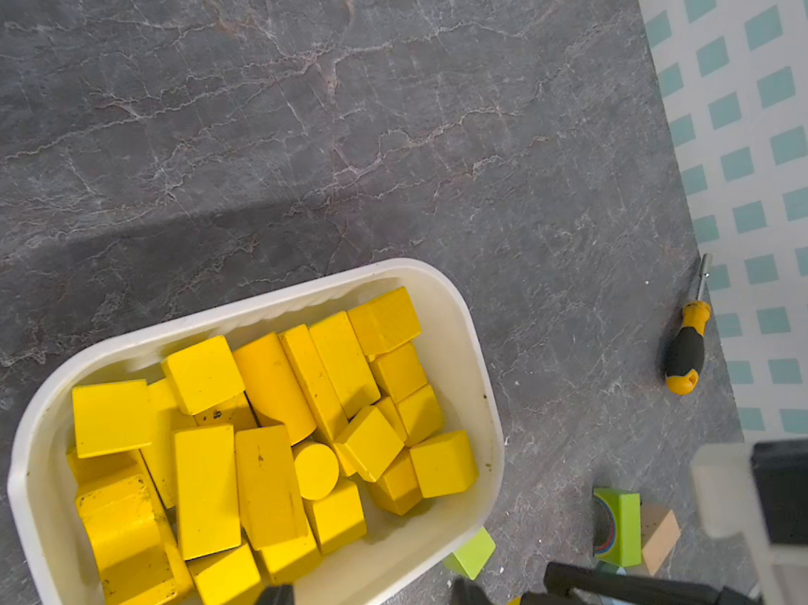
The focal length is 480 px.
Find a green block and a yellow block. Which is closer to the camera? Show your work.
Green block: pixel (473, 563), depth ~ 33.0 cm
Yellow block: pixel (202, 370), depth ~ 23.8 cm
Comparison: 23.8 < 33.0
Closer to the camera: yellow block
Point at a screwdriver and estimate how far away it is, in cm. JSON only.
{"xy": [687, 346], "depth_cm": 50.6}
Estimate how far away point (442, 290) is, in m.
0.29
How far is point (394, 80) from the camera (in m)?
0.37
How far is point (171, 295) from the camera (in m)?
0.28
